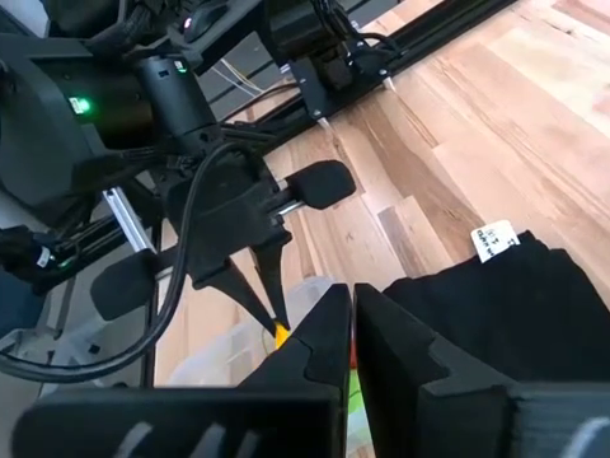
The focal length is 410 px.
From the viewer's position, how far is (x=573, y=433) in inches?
1.38

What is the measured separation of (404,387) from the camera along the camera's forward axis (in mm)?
62

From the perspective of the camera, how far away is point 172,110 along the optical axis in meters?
0.223

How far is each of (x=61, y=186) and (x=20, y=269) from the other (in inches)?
24.72

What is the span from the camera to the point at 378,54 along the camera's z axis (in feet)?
1.930

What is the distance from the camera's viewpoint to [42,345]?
66.43 inches

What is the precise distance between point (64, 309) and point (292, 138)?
6.978 ft

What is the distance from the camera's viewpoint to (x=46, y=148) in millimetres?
189

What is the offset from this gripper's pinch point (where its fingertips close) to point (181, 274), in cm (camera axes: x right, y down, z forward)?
(-8.2, 0.6, 12.2)

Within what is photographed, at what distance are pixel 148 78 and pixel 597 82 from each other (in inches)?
17.32

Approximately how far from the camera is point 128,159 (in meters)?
0.208

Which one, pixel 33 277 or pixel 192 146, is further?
pixel 33 277

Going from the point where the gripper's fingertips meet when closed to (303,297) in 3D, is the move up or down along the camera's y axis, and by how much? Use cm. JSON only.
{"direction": "down", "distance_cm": 3.8}

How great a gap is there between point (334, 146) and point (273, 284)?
13.12 inches

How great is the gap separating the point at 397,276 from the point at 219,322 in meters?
0.218

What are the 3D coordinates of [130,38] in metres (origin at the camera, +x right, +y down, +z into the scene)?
(-0.087, -0.094, 0.206)

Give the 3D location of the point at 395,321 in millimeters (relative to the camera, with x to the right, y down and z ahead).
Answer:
(18, 18, 80)

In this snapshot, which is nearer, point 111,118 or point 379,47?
point 111,118

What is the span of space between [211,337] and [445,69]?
45.8 centimetres

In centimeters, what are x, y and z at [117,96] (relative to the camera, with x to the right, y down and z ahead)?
(-9.2, -6.5, 20.3)

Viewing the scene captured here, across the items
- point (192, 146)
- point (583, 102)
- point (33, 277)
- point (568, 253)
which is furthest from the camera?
point (33, 277)

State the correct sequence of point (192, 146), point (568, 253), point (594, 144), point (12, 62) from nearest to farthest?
point (12, 62) → point (192, 146) → point (568, 253) → point (594, 144)

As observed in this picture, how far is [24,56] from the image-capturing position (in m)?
0.182

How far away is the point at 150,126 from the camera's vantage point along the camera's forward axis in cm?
22.1

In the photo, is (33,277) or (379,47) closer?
(379,47)

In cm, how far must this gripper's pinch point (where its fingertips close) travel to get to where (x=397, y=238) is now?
32.8

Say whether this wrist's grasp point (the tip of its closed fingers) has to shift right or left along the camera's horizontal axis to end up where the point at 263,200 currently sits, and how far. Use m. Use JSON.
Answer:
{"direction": "left", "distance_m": 0.038}
